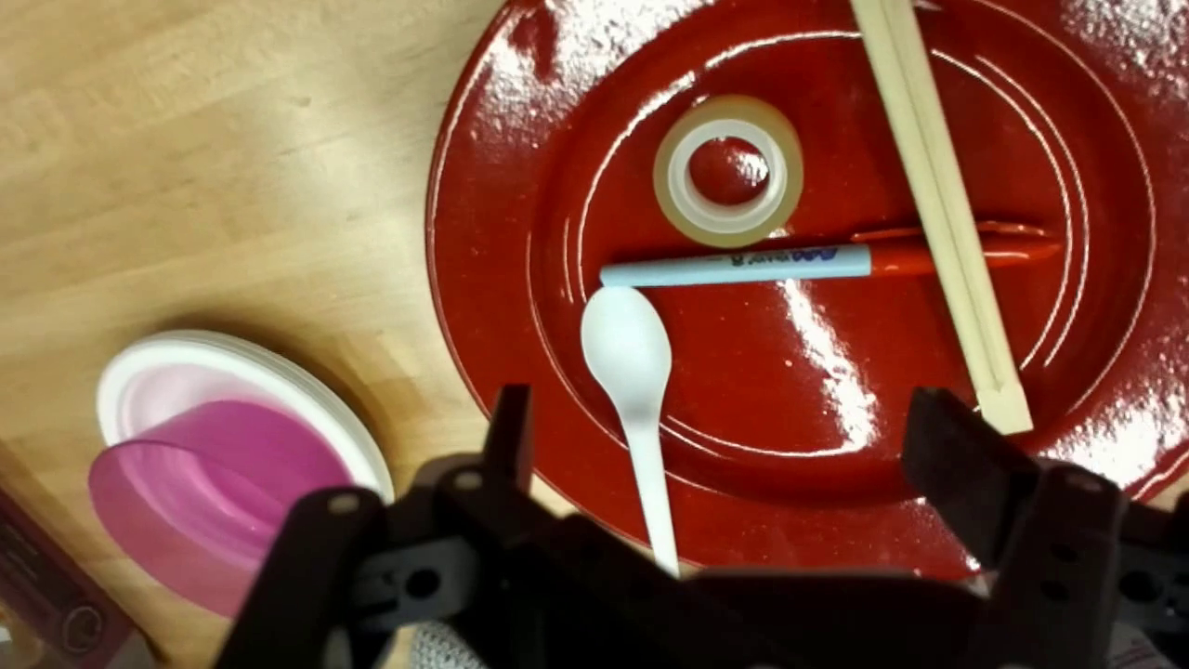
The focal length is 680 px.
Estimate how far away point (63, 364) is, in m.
0.36
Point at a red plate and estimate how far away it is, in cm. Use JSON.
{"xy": [803, 356], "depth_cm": 24.8}
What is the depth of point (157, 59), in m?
0.25
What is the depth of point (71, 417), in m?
0.38
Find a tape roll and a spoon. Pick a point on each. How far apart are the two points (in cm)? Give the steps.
Tape roll: at (728, 226), depth ≈ 22.2 cm
Spoon: at (625, 337), depth ≈ 25.6 cm
Gap across the image ≈ 4.9 cm
Depth gap = 25.6 - 22.2 = 3.4 cm
Total distance = √(gap across the image² + depth gap²) = √(4.9² + 3.4²) = 6.0 cm
